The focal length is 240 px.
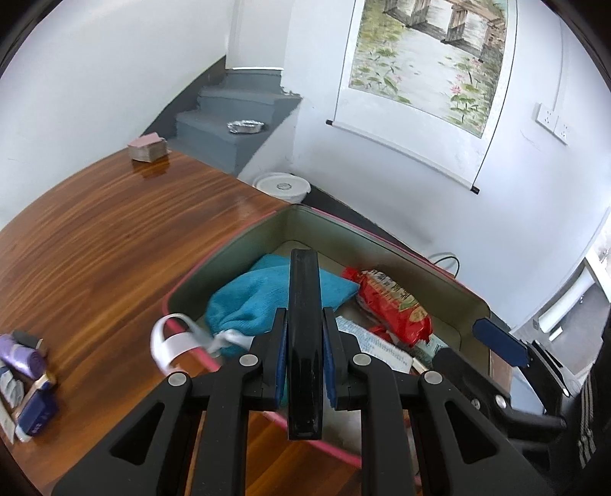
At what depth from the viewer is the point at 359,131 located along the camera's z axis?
1.007 meters

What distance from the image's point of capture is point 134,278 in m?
0.218

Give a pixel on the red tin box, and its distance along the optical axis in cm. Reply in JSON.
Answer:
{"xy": [229, 244], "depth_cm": 19.9}

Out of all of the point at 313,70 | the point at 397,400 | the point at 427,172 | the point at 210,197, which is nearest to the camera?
the point at 397,400

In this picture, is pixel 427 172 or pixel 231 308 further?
pixel 427 172

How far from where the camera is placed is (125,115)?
43.27 inches

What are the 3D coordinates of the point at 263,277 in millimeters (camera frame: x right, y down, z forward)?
(-28, 17, 171)

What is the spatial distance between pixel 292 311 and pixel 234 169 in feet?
4.084

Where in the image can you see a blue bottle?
(36,414)

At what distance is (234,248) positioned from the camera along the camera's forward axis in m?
0.205

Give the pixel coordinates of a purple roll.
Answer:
[22, 357]

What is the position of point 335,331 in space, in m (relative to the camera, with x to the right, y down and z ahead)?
(0.015, 0.033, 0.097)

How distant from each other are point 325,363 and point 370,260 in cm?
16.9

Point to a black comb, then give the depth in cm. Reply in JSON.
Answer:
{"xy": [303, 336], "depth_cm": 10.1}

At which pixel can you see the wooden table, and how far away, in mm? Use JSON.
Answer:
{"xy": [114, 236], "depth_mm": 258}

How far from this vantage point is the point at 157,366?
16.0 centimetres

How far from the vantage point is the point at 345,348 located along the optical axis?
8.6 cm

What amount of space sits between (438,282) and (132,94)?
6.402 feet

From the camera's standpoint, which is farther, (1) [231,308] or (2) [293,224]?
(2) [293,224]

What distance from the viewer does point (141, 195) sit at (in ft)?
1.098

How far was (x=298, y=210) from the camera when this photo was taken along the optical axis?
0.250 m

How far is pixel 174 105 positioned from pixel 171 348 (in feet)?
6.443
